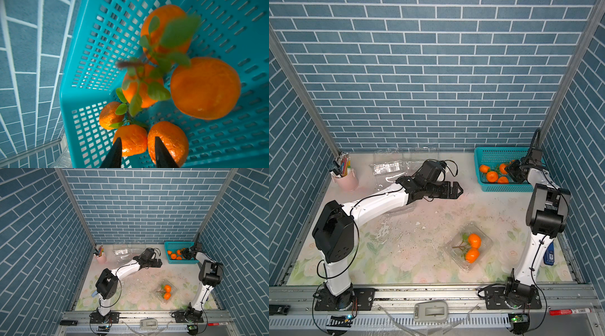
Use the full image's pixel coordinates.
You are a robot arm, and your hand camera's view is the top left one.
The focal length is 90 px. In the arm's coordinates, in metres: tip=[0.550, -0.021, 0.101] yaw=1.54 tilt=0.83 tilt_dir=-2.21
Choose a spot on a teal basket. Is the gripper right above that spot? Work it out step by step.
Teal basket: at (87, 43)
Spot straight below the gripper: (160, 124)
Gap right in the picture ~ -0.092 m
Gap up in the picture ~ 0.110 m
Picture right, in the arm's axes = (cos(yaw), sin(yaw)) = (cos(1.54), sin(1.54)) = (0.031, 1.000)
Picture up, in the arm's axes = (-sin(yaw), cos(yaw)) = (-1.000, 0.031)
Move = gap right * picture right + gap up * picture up = -0.092 * (0.031, 1.000) + 0.110 * (-1.000, 0.031) = (-0.113, -0.089) m
Goal = tip + move = (0.550, -0.021) + (-0.113, -0.089) = (0.437, -0.110) m
Length of the move = sqrt((-0.113)**2 + (-0.089)**2) = 0.144 m
Lined up (within 0.02 m)? 0.144 >= 0.02, so no
